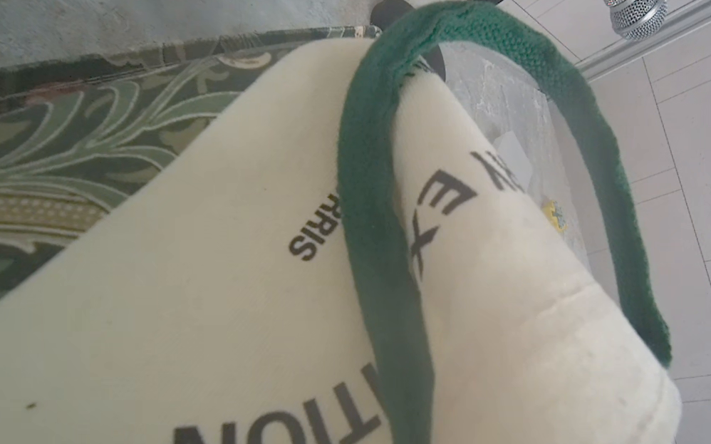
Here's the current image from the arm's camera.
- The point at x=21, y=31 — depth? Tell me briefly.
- From where the picture was taken, the point at x=21, y=31 is about 0.286 m away.
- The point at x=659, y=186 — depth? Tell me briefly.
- From where the picture was taken, the point at x=659, y=186 is about 0.772 m away.
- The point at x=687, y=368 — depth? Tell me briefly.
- From where the picture was taken, the point at x=687, y=368 is about 0.744 m away.
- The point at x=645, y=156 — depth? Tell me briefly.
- From where the picture was taken, the point at x=645, y=156 is about 0.785 m away.
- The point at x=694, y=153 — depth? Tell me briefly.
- From where the picture was taken, the point at x=694, y=153 is about 0.727 m away.
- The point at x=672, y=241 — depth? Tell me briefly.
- From where the picture was taken, the point at x=672, y=241 is about 0.758 m away.
